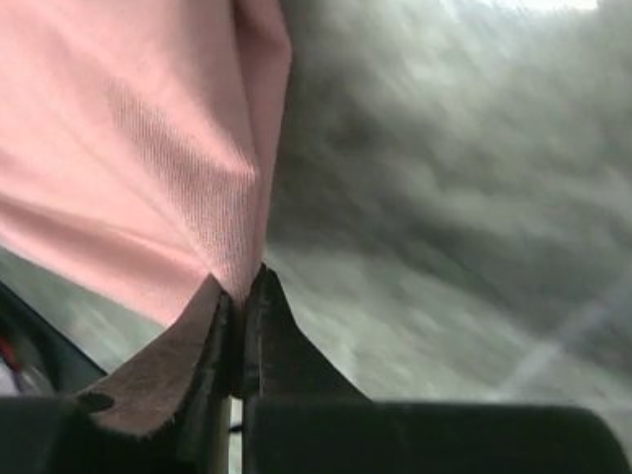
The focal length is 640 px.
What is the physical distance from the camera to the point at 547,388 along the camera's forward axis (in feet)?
0.478

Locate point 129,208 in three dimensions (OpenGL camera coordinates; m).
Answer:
(-0.058, 0.009, -0.195)

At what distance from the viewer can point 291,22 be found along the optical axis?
13.8 cm

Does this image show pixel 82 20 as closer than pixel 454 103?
No

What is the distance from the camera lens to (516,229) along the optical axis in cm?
12.9

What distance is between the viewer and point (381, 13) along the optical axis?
0.402 feet

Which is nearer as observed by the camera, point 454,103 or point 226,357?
point 226,357

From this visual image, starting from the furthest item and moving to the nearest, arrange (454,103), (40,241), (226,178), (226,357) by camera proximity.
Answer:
1. (40,241)
2. (226,178)
3. (454,103)
4. (226,357)

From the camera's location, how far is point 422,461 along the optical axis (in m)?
0.033

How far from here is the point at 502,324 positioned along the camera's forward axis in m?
0.145

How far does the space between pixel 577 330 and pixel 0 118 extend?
0.201 meters

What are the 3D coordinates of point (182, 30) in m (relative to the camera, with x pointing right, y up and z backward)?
(-0.030, 0.046, -0.138)

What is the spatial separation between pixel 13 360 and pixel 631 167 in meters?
0.469

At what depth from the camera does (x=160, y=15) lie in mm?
141

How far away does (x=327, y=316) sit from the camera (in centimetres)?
18.7

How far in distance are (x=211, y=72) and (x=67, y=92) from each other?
0.194 ft

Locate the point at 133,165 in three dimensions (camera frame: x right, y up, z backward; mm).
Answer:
(-47, 18, -162)

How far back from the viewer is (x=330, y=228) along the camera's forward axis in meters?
0.166

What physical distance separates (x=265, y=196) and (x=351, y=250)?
3.2cm

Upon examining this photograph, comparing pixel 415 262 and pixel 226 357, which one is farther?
pixel 415 262

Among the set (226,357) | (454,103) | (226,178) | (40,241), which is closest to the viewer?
(226,357)

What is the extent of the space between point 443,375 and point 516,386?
20 millimetres

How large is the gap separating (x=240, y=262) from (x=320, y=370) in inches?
2.06
